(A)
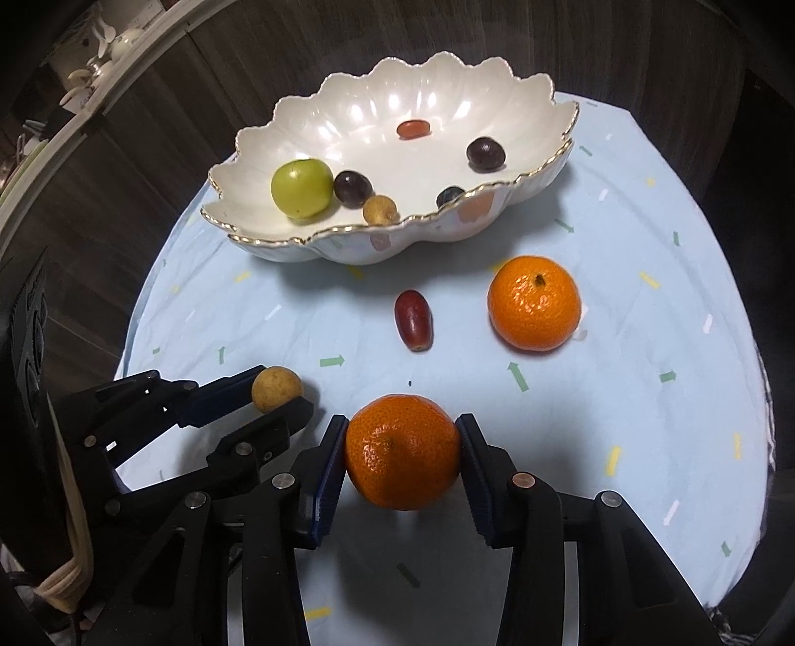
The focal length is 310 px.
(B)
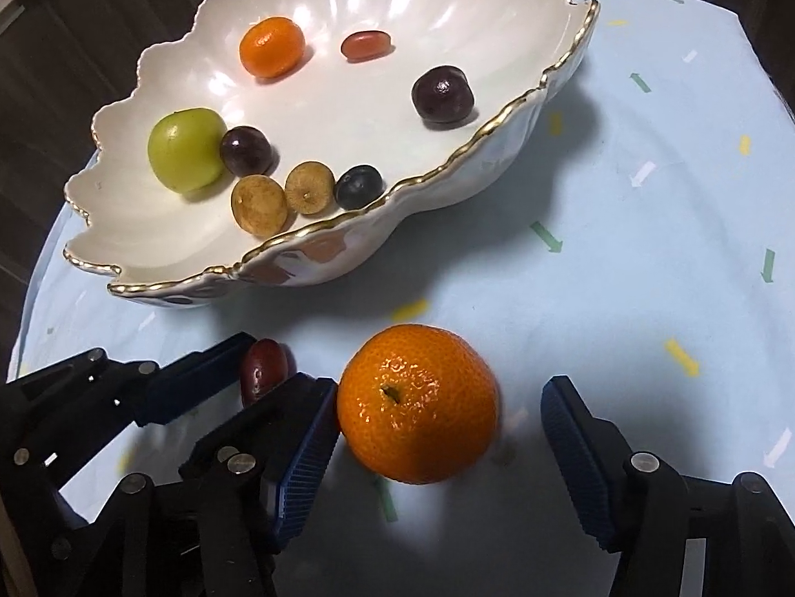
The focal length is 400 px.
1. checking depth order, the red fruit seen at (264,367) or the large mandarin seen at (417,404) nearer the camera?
The large mandarin.
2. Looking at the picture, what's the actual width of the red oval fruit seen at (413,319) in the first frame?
Approximately 1.9 centimeters.
